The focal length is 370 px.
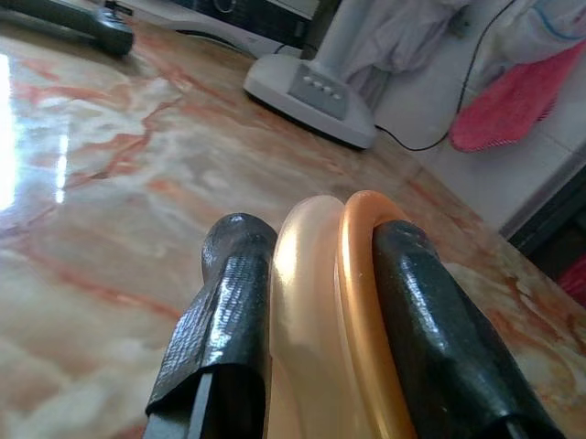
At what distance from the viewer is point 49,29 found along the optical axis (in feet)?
1.465

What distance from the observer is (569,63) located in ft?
2.200

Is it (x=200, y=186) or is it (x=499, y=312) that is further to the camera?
(x=499, y=312)

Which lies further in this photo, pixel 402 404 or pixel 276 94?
pixel 276 94

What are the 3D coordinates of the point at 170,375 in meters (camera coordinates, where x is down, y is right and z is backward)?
(0.025, -0.020, -0.059)

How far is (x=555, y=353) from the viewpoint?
0.404 metres

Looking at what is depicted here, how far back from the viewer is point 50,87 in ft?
1.162

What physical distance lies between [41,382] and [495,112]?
813 millimetres

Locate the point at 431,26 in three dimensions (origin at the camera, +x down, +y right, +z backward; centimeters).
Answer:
(-42.7, 29.9, -82.1)

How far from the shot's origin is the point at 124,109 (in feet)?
1.269

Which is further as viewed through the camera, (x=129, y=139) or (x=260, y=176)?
(x=260, y=176)

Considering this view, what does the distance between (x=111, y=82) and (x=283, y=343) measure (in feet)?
1.448

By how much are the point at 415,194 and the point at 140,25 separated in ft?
1.755

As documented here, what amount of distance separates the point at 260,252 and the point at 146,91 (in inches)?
16.95

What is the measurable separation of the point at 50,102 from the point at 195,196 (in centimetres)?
15.9

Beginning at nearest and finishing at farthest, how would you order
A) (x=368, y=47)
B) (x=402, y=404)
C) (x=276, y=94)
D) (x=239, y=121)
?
1. (x=402, y=404)
2. (x=239, y=121)
3. (x=276, y=94)
4. (x=368, y=47)

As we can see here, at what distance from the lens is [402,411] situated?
0.197 feet

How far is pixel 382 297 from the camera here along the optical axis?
0.241 feet

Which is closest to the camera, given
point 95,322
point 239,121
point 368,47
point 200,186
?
point 95,322

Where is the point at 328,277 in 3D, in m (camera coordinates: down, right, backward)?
(0.012, 0.006, -0.077)

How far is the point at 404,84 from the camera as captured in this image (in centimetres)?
90.8

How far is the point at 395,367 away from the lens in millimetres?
65

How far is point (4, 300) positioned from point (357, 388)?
0.206 metres
